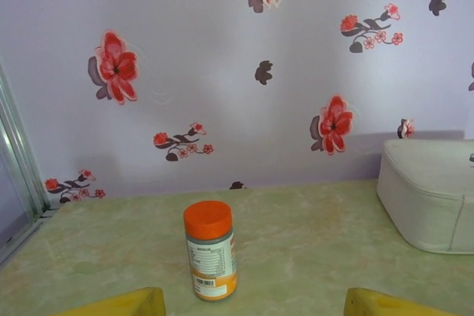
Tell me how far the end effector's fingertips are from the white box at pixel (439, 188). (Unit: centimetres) From the fingertips, the distance to the white box comes to 39.1cm.
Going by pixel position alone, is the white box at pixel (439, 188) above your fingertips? Yes.
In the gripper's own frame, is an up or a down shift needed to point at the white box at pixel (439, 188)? To aim directly at the white box at pixel (439, 188), the end effector must shift, in its own frame, down.
